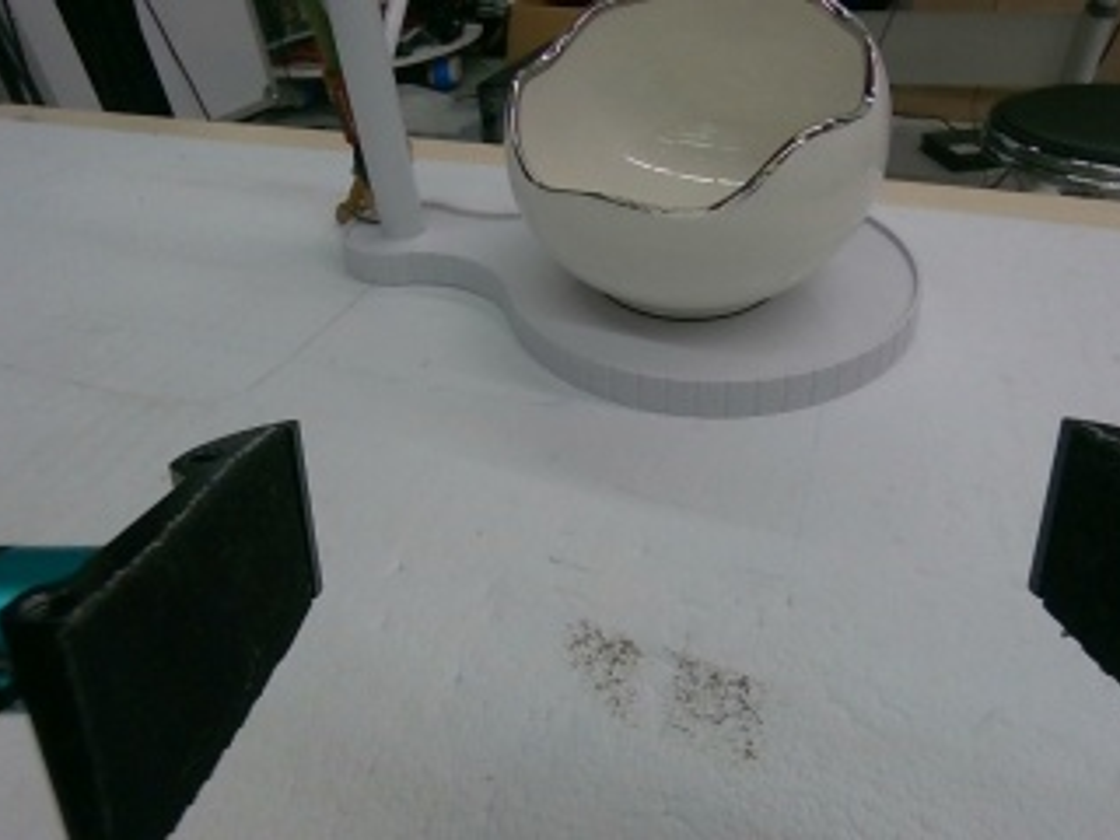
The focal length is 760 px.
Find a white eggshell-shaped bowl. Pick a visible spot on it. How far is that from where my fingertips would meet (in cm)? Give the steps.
Where the fingertips would meet: pixel (650, 463), depth ≈ 11.2 cm
White eggshell-shaped bowl: pixel (701, 106), depth ≈ 30.2 cm
Forward = object depth - fingertip depth = 30.2 - 11.2 = 19.0 cm
Right of the fingertips ≈ 3.6 cm
Down from the fingertips ≈ -13.1 cm
Distance = √(forward² + right² + down²) = √(19.0² + 3.6² + (-13.1)²) = 23.4 cm
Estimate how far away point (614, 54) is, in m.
0.29
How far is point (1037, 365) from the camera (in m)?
0.28
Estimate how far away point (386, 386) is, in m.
0.29
